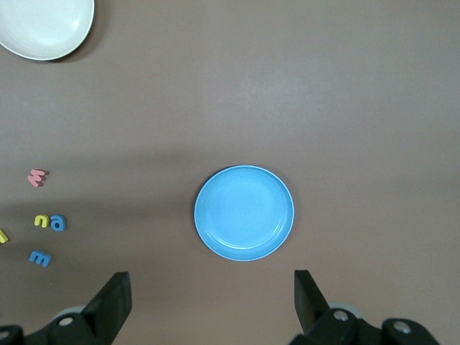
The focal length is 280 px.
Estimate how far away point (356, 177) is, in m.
0.566
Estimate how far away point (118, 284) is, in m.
0.132
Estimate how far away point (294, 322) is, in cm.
62.1
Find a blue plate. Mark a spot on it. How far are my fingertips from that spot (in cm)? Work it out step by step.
Where the fingertips would meet: at (213, 274), depth ≈ 16.4 cm
Blue plate: at (245, 204), depth ≈ 56.2 cm
Forward = object depth - fingertip depth = 56.2 - 16.4 = 39.8 cm
Right of the fingertips ≈ 3.9 cm
Down from the fingertips ≈ 0.2 cm
Distance = sqrt(forward^2 + right^2 + down^2) = sqrt(39.8^2 + 3.9^2 + 0.2^2) = 40.0 cm
